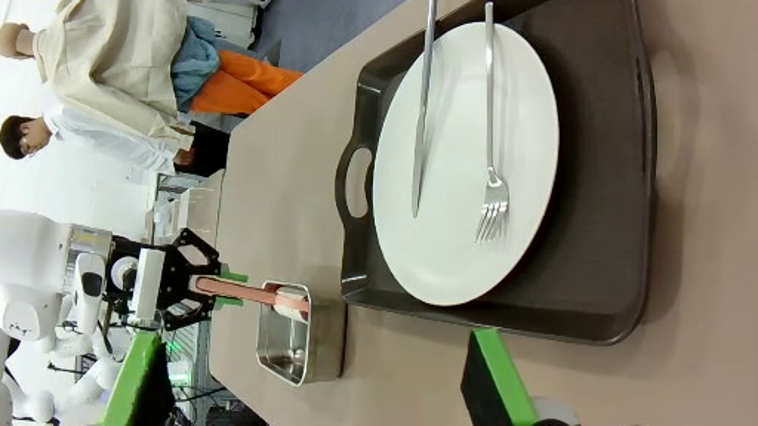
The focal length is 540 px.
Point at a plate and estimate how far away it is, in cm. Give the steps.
Position in the image: (437, 262)
Edges: (436, 303), (485, 73)
Span in pixels = √((485 - 436)² + (303 - 73)²) = 235 px
True span ≈ 21.1 cm
Distance from the camera = focal length · true span / span in pixels = 540 · 21.1 / 235 = 48.5 cm
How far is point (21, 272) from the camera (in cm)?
56.6
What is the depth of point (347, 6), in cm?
273.6
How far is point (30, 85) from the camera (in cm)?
421.3
